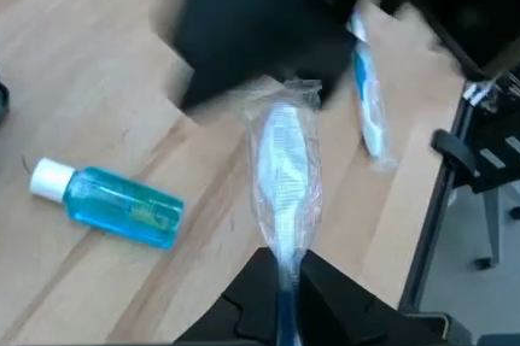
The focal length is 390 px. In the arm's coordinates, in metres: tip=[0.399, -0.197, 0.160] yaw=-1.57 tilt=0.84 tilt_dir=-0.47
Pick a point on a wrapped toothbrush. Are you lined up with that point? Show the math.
Wrapped toothbrush: at (284, 203)
Spot straight below the gripper: (149, 309)
Offset right in the image: about -0.004 m
Offset up in the image: about 0.014 m
Image right, in the arm's axes = (cos(yaw), sin(yaw)) = (cos(-1.57), sin(-1.57)) = (0.001, -1.000)
Image up, in the arm's axes = (-sin(yaw), cos(yaw)) = (1.000, 0.001)
Move = offset right * image right + offset up * image up = -0.004 * (0.001, -1.000) + 0.014 * (1.000, 0.001) = (0.014, 0.004) m
New position = tip + move = (0.399, -0.197) + (0.014, 0.004) = (0.413, -0.193) m
Distance to move = sqrt(0.014^2 + 0.004^2) = 0.015 m
Lined up (within 0.02 m)? 0.015 < 0.02, so yes
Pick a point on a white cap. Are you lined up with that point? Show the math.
White cap: at (52, 180)
Spot straight below the gripper: (149, 309)
Offset right in the image: about -0.067 m
Offset up in the image: about 0.068 m
Image right, in the arm's axes = (cos(yaw), sin(yaw)) = (cos(-1.57), sin(-1.57)) = (0.001, -1.000)
Image up, in the arm's axes = (-sin(yaw), cos(yaw)) = (1.000, 0.001)
Move = offset right * image right + offset up * image up = -0.067 * (0.001, -1.000) + 0.068 * (1.000, 0.001) = (0.068, 0.067) m
New position = tip + move = (0.399, -0.197) + (0.068, 0.067) = (0.467, -0.130) m
Distance to move = sqrt(0.068^2 + 0.067^2) = 0.095 m
Lined up (within 0.02 m)? 0.095 >= 0.02, so no
